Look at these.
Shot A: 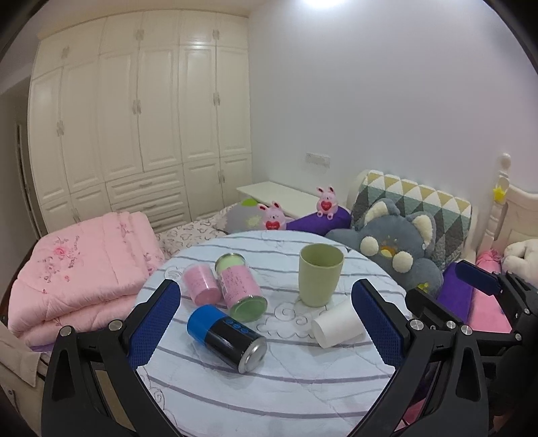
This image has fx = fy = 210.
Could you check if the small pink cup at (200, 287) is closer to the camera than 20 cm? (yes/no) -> No
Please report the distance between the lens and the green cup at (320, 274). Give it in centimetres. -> ~31.0 cm
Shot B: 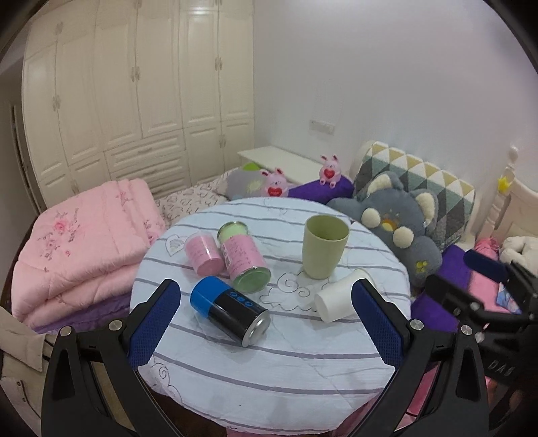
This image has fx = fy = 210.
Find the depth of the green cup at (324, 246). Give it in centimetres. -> ~31.1 cm
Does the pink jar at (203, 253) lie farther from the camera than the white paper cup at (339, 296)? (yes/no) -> Yes
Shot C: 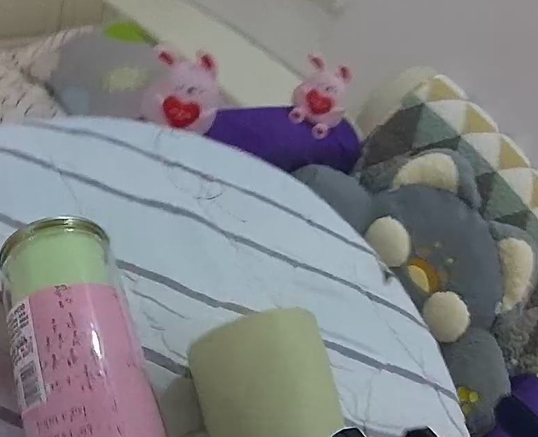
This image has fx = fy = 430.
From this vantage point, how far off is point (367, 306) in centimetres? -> ~35.9 cm
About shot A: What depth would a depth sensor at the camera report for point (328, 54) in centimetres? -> ~108.4 cm
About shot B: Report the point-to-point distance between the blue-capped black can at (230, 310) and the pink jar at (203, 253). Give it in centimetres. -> ~13.0 cm
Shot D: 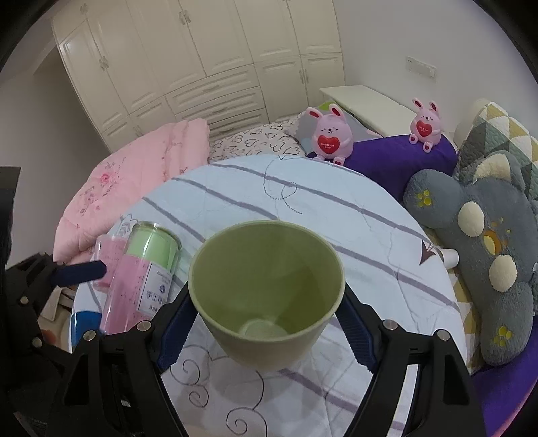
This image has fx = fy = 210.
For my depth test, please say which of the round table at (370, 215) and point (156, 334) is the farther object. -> The round table at (370, 215)
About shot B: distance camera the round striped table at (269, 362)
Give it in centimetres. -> ~23.6 cm
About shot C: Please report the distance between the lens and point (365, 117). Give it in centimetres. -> ~100.6 cm
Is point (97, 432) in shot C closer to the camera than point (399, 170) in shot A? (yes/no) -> Yes
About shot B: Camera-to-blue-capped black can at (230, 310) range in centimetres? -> ~25.2 cm
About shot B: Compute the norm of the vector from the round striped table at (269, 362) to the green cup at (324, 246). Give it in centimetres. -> ~19.3 cm
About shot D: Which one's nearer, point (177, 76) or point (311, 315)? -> Point (311, 315)
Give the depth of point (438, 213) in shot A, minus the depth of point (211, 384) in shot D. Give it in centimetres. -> 56.0 cm
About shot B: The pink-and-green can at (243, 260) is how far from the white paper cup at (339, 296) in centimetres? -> ~15.7 cm
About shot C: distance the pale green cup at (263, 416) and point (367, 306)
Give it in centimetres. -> ~19.4 cm
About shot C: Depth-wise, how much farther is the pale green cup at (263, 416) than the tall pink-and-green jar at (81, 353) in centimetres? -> ~2.7 cm
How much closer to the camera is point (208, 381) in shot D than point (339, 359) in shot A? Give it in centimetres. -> 9.6 cm
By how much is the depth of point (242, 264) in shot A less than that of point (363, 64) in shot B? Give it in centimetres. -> 51.4 cm
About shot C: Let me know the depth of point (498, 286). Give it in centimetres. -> ~73.5 cm
